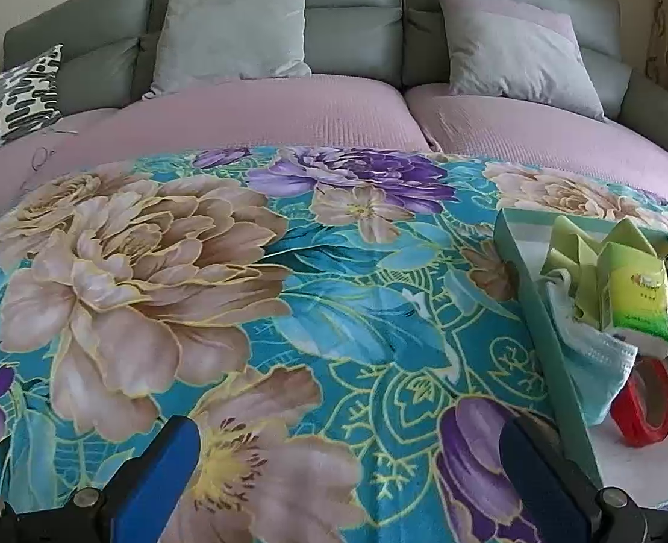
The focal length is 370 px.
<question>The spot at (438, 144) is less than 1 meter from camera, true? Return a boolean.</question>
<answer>True</answer>
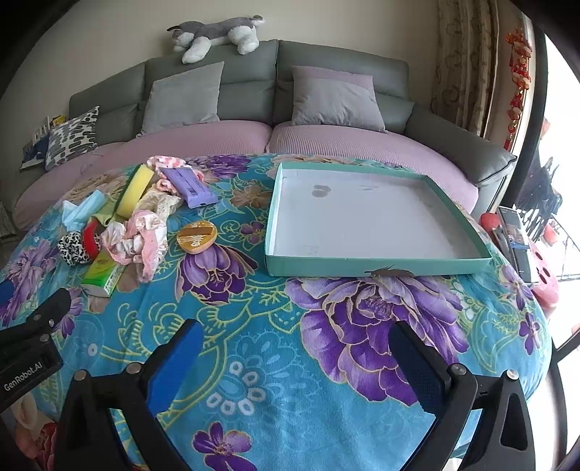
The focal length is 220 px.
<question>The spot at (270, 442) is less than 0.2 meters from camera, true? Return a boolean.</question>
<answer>True</answer>
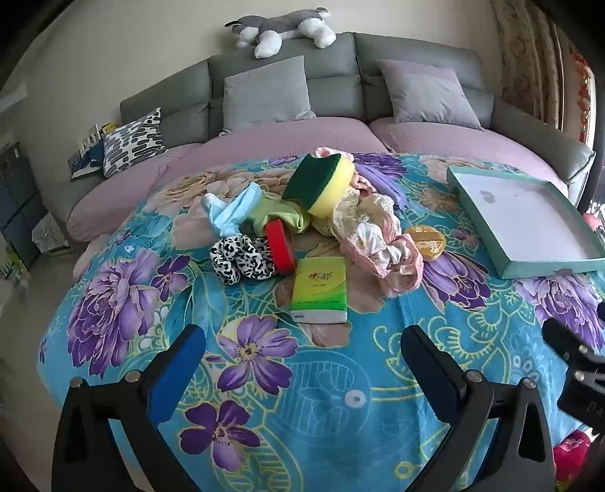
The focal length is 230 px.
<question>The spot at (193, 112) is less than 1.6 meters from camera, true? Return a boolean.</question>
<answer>True</answer>
